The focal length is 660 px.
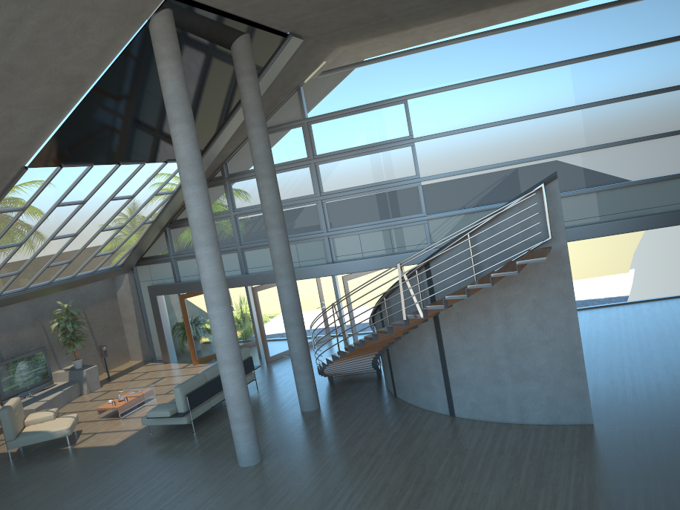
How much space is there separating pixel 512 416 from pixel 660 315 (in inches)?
253

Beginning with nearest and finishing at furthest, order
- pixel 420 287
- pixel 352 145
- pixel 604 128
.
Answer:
pixel 420 287, pixel 604 128, pixel 352 145

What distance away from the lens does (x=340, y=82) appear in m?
15.3

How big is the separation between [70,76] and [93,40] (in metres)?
0.73

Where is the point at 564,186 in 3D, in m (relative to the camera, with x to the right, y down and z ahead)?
(4.85, -1.47, 14.32)

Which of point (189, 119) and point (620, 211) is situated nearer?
point (189, 119)

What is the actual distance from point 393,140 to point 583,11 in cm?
469

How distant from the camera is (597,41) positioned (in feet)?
45.4

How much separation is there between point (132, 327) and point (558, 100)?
44.2ft

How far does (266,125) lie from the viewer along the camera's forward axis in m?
11.9

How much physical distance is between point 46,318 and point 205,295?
30.9 ft

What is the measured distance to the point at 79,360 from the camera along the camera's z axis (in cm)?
1716

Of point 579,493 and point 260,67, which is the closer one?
point 579,493

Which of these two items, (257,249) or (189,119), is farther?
(257,249)

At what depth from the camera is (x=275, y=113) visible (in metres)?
16.0

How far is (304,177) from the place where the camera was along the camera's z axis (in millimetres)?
15946

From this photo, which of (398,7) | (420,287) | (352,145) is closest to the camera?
(420,287)

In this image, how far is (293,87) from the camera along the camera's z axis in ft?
50.7

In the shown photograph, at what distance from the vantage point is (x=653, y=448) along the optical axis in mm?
8362

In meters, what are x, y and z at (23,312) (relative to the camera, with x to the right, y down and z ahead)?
(-8.09, 1.48, 16.69)

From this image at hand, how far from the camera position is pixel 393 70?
14.9 metres

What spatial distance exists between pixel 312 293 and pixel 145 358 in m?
5.87

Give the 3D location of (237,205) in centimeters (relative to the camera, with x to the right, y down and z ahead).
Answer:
(-262, -127, 1688)
